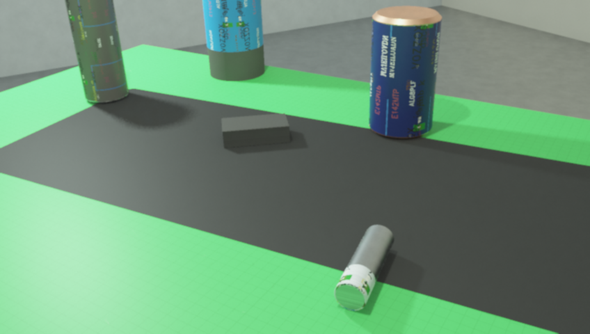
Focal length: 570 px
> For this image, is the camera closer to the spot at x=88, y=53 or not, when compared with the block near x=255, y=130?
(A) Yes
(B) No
(B)
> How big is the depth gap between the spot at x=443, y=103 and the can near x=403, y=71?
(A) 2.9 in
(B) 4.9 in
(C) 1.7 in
(B)
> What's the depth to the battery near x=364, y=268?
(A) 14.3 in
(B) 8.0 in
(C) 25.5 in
(A)
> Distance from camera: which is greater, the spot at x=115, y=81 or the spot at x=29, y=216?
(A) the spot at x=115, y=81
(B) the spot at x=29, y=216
(A)
